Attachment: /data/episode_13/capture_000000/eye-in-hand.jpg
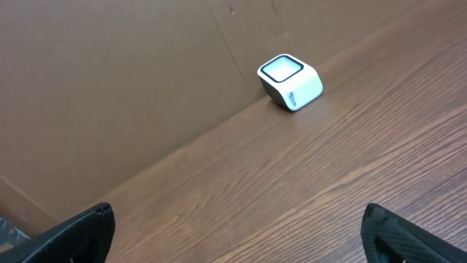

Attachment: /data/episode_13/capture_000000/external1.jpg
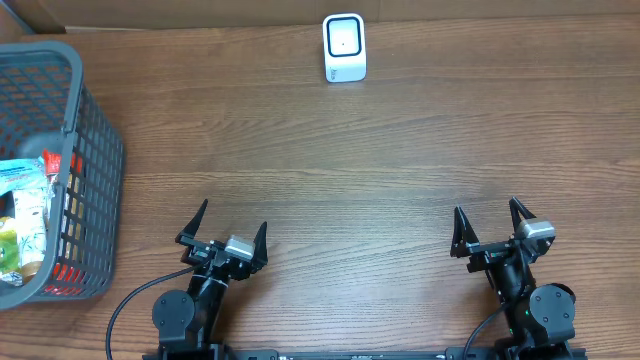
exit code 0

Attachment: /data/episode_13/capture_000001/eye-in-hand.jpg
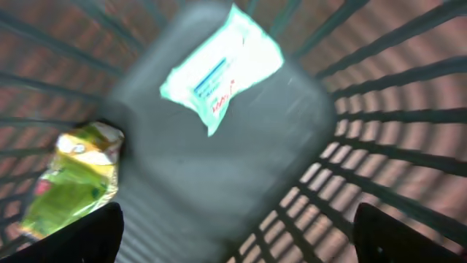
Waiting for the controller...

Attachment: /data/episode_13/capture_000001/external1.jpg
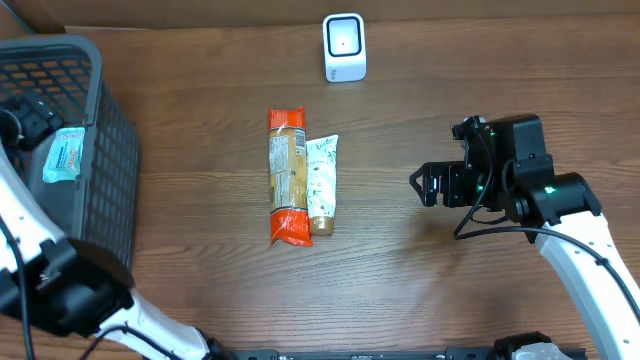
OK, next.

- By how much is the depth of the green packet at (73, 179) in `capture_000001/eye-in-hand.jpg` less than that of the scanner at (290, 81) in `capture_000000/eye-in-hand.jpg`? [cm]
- 23.7 cm
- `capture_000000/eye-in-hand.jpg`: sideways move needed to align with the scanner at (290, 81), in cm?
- right 11.3 cm
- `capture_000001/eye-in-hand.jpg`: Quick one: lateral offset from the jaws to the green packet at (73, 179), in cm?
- left 16.9 cm
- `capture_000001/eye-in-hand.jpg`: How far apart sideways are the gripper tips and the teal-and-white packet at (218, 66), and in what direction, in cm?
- left 1.7 cm
